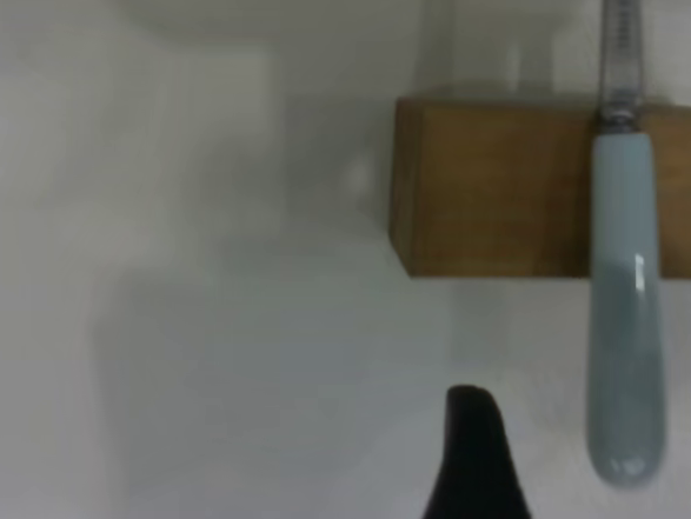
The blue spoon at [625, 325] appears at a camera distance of 4.8 inches.
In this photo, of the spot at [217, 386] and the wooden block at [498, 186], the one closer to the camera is the wooden block at [498, 186].
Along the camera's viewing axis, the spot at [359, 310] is 7.0 inches out.
